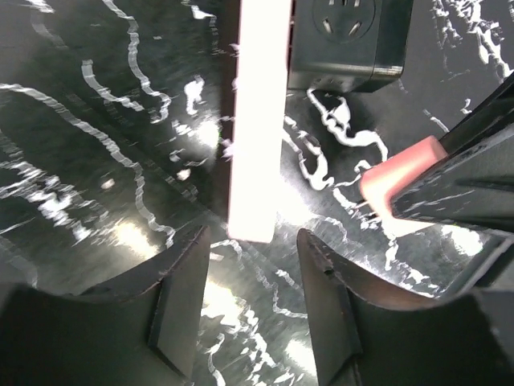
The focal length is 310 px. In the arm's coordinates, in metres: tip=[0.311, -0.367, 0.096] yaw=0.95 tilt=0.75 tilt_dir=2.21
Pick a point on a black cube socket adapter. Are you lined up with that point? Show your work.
Black cube socket adapter: pixel (348, 43)
Going straight down, the gripper lands at: (236, 218)
Offset right in the picture ≈ 0.052 m
Offset up in the picture ≈ 0.095 m
Picture right, in the arm's axes = (cos(yaw), sin(yaw)) = (cos(0.95), sin(0.95)) = (0.582, 0.813)
Picture up, in the arm's axes = (-sin(yaw), cos(yaw)) = (-0.813, 0.582)
Move = offset right · picture right + offset up · picture up = 0.052 · (0.582, 0.813) + 0.095 · (-0.813, 0.582) = (-0.047, 0.098) m
Goal = tip + move = (0.311, -0.367) + (-0.047, 0.098) = (0.264, -0.269) m
Length of the move = √((-0.047)² + 0.098²) = 0.109 m
Lined up (within 0.02 m)? 0.109 ≥ 0.02, so no
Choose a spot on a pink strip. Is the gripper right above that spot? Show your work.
Pink strip: pixel (265, 19)
Going straight down, the gripper lands at: (236, 218)
Offset right in the picture ≈ 0.013 m
Offset up in the picture ≈ 0.109 m
Picture right, in the arm's axes = (cos(yaw), sin(yaw)) = (cos(0.95), sin(0.95)) = (0.582, 0.813)
Picture up, in the arm's axes = (-sin(yaw), cos(yaw)) = (-0.813, 0.582)
Move = offset right · picture right + offset up · picture up = 0.013 · (0.582, 0.813) + 0.109 · (-0.813, 0.582) = (-0.081, 0.074) m
Goal = tip + move = (0.311, -0.367) + (-0.081, 0.074) = (0.230, -0.293) m
Length of the move = √((-0.081)² + 0.074²) = 0.110 m
Lined up (within 0.02 m)? 0.110 ≥ 0.02, so no
